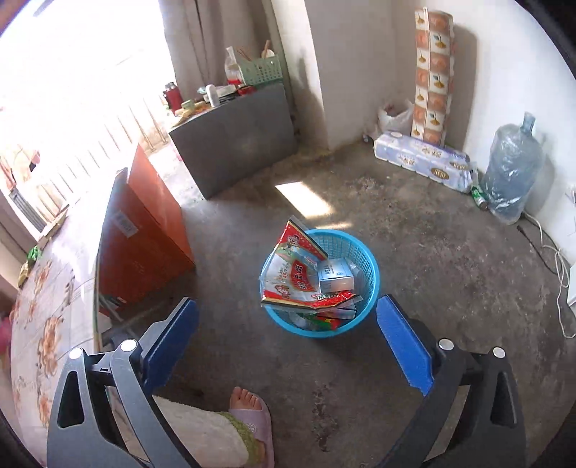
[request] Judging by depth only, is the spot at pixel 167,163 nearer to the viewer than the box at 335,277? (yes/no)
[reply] no
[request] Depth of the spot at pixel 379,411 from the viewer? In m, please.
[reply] approx. 0.398 m
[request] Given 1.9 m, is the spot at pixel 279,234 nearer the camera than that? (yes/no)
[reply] yes
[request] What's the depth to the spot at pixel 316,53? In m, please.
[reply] approx. 0.689 m
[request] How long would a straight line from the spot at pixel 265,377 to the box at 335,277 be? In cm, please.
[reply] approx. 35.6 cm
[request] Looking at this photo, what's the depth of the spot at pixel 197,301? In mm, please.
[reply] approx. 706 mm
